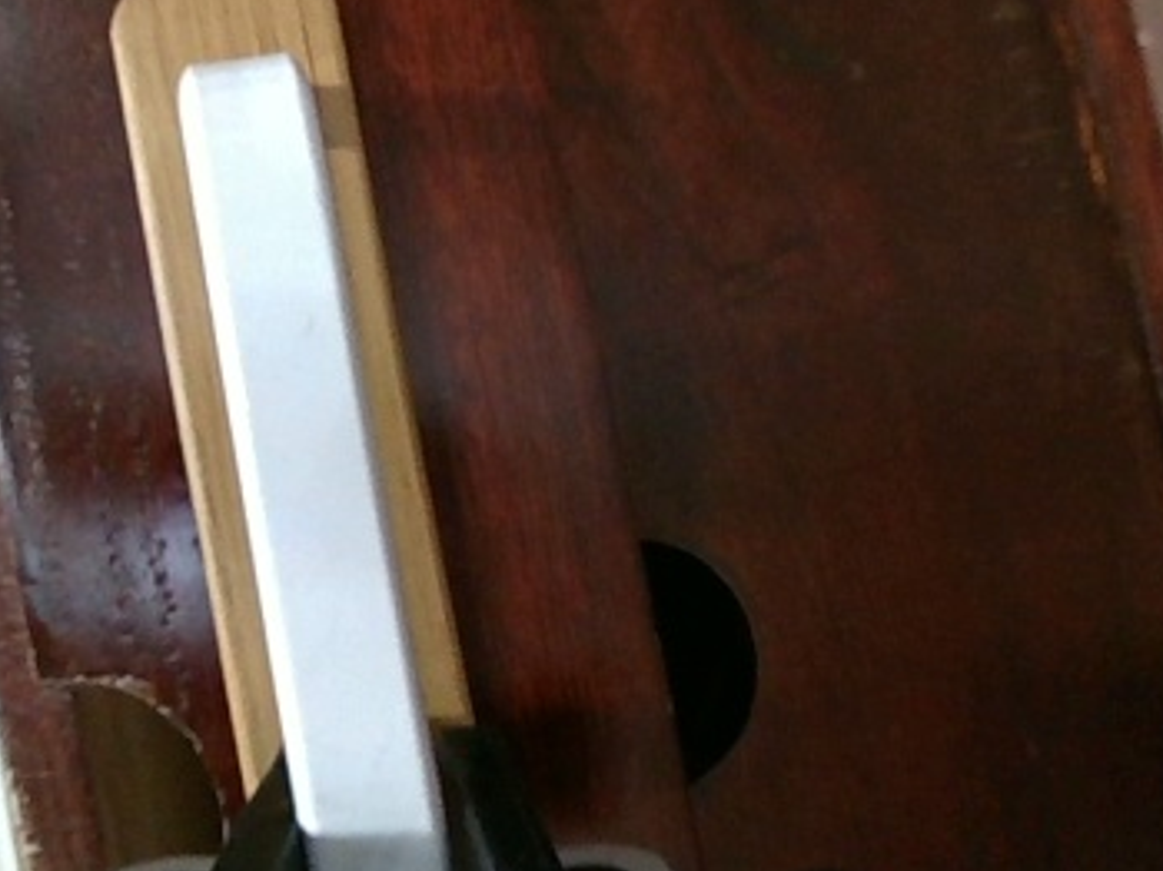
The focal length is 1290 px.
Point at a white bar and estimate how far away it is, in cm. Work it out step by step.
Location: (257, 167)
Edge pixels: (260, 593), (394, 569)
Size in the image = √((394 − 260)² + (593 − 569)²) = 136 px
Real size ≈ 1.4 cm
Depth = focal length × real size ÷ size in the image = 1290 × 1.4 ÷ 136 = 13.3 cm
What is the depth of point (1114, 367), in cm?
21.2
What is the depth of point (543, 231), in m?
0.17
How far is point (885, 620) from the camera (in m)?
0.20
